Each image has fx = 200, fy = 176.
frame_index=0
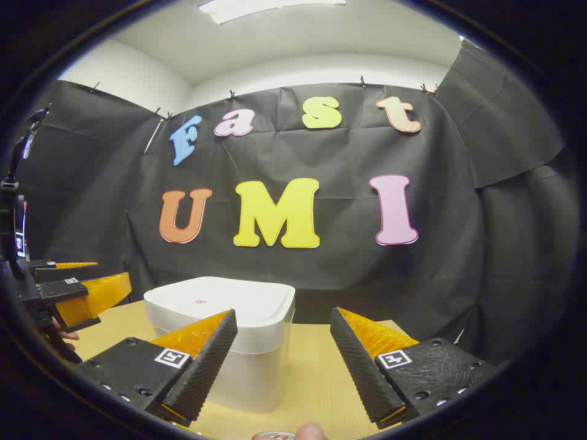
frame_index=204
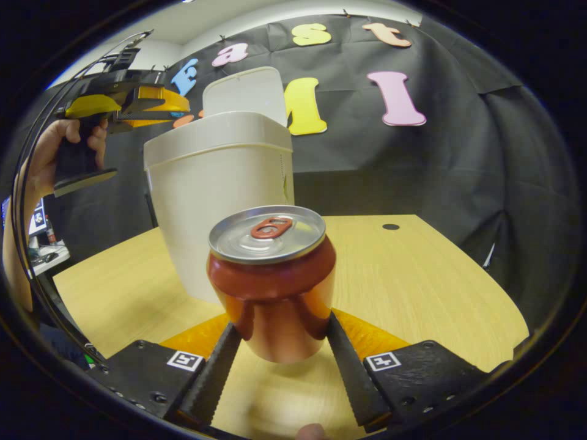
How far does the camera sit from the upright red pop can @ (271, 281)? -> about 7.4 cm
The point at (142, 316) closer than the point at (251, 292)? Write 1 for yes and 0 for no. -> 0
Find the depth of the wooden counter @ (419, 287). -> about 25.5 cm
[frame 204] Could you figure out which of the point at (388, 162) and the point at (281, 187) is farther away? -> the point at (388, 162)
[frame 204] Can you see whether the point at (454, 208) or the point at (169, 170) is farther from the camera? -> the point at (454, 208)
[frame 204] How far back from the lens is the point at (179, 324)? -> about 21.6 cm
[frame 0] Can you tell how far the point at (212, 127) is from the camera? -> about 92.4 cm
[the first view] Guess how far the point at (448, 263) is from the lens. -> about 58.0 cm
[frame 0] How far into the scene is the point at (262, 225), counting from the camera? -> about 76.6 cm
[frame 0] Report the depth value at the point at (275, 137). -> about 83.2 cm
